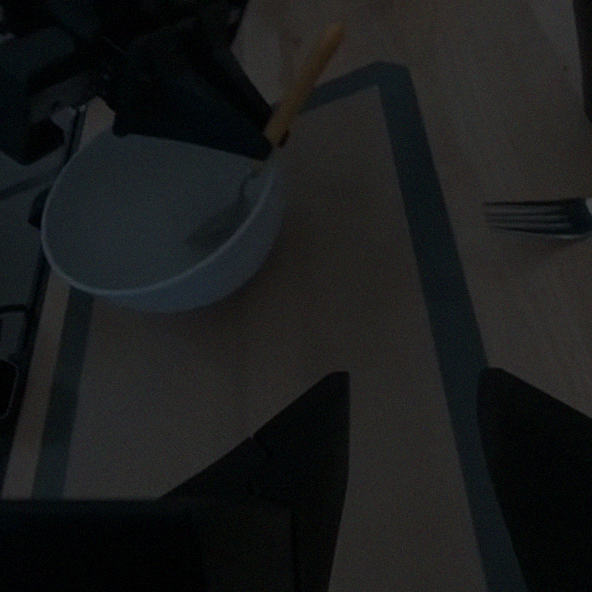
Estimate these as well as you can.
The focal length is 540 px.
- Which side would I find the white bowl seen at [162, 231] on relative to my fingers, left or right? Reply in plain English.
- From what I can see, left.
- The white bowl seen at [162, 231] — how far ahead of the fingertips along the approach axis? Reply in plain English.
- 28.0cm along the approach axis.
